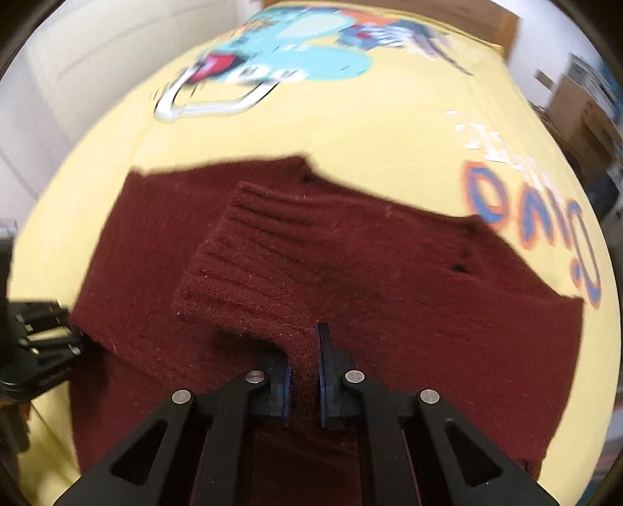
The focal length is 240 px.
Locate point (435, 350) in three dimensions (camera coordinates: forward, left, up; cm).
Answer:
(13.0, -7.9, -6.1)

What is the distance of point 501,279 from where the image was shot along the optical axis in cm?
15.6

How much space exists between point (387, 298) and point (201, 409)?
0.397 feet

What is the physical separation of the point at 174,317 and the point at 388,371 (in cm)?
13.6

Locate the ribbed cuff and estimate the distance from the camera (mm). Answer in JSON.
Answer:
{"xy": [250, 269], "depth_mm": 130}

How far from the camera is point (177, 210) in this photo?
167 mm

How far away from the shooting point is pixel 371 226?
0.551ft

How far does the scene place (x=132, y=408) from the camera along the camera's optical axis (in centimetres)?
10.2

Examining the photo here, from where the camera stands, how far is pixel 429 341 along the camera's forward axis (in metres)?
0.133

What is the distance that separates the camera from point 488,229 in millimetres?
176

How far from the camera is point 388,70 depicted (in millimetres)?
379

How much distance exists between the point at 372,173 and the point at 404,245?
8.4cm

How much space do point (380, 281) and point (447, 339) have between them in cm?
6.2

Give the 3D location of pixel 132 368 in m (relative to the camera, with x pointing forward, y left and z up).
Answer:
(0.113, 0.119, -0.075)

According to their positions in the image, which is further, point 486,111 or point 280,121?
point 486,111

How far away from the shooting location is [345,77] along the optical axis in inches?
13.17

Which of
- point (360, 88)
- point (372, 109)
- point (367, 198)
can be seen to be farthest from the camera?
point (360, 88)

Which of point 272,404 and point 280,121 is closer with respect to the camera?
point 272,404
